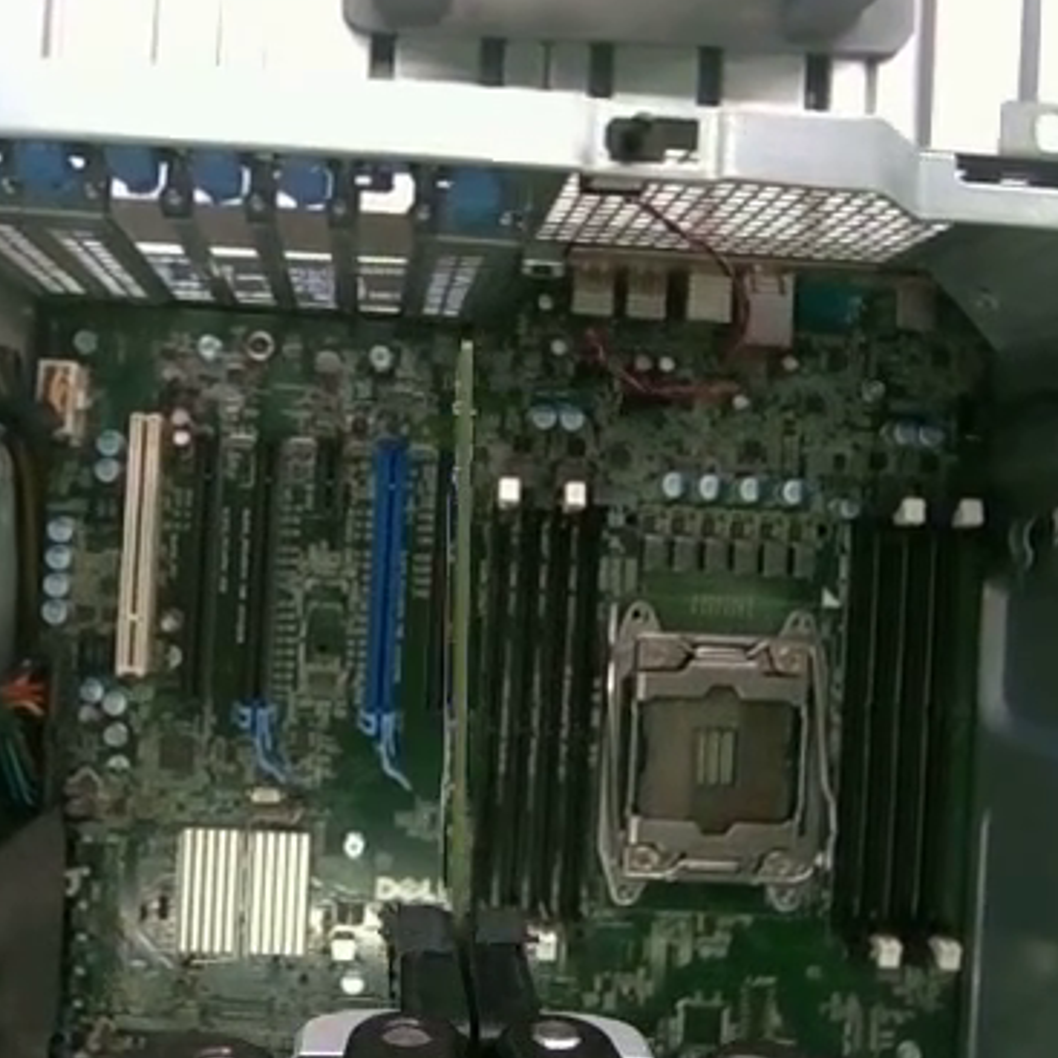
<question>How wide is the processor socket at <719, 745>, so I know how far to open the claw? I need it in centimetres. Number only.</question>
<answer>7.7</answer>
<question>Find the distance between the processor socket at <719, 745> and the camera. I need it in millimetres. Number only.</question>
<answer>389</answer>
